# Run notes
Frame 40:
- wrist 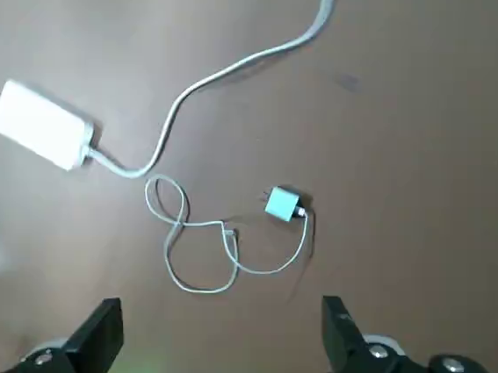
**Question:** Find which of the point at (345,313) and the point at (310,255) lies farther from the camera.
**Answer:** point at (310,255)

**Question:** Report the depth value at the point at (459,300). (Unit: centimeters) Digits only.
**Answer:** 51.1

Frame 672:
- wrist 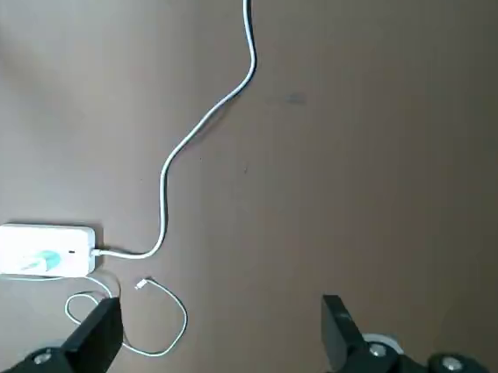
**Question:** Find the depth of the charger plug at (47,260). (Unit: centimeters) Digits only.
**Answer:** 60.6

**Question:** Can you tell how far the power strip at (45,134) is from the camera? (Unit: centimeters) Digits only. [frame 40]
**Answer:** 60.3

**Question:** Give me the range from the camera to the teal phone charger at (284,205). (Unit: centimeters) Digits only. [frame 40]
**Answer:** 52.5

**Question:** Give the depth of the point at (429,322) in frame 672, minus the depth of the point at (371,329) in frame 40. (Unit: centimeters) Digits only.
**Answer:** 8.8

